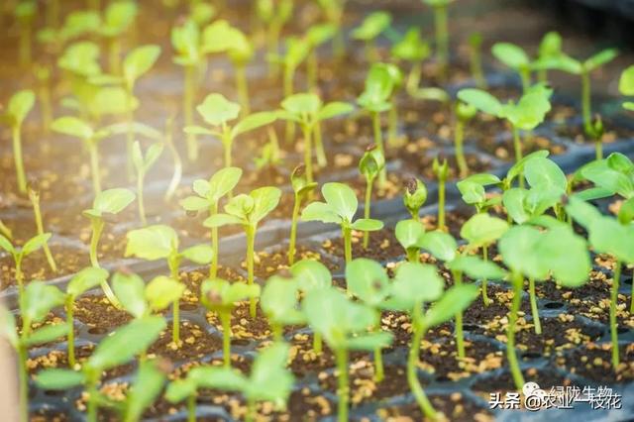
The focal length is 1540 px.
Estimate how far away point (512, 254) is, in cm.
54.8
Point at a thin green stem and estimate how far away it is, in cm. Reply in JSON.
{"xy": [512, 332], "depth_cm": 58.8}
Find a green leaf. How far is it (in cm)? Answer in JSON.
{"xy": [126, 343], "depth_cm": 52.6}
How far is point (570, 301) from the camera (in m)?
0.647
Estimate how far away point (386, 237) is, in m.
0.721
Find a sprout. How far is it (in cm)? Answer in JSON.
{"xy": [540, 265], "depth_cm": 54.3}
